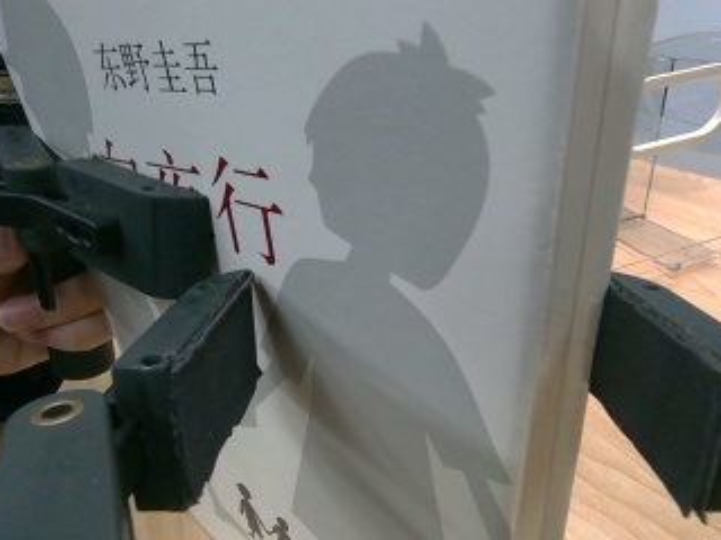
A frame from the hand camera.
What's the distance to pixel (156, 46) from the camera position? Reply in plain English.
Answer:
The camera is 9.5 cm from pixel (156, 46).
What is the distance between the camera and pixel (228, 388)? Reply in plain English.
Answer:
8.6 cm.
Work out how far pixel (264, 253) is from the camera's viewpoint. Reply in plain English.
Answer:
Depth: 9.5 cm.
Could you check which is nearer to the camera, pixel (672, 367) or pixel (192, 212)? Reply in plain English.
Answer:
Pixel (672, 367).
What is the depth value of pixel (161, 334)? Reply in plain English.
Answer:
Roughly 7.6 cm from the viewpoint.
Q: distance between pixel (672, 367) and pixel (264, 253)? Reply in plain English.
Answer:
It comes to 7.1 cm.
